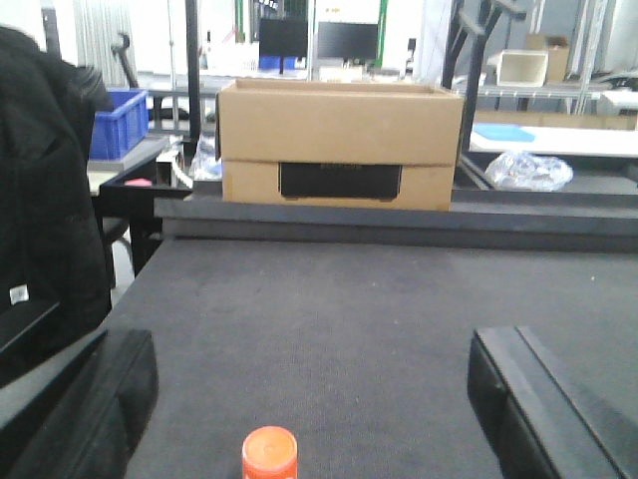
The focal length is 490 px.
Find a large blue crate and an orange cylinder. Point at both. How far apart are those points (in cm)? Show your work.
Large blue crate: pixel (121, 129), depth ~ 151.0 cm
Orange cylinder: pixel (269, 449), depth ~ 39.9 cm
Difference across the image ~ 70.7 cm
Depth difference = 151.0 - 39.9 = 111.1 cm
Total distance = sqrt(difference across the image**2 + depth difference**2) = sqrt(70.7**2 + 111.1**2) = 131.7 cm
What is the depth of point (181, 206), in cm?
93.6
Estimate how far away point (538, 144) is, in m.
2.08
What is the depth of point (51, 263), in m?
1.00
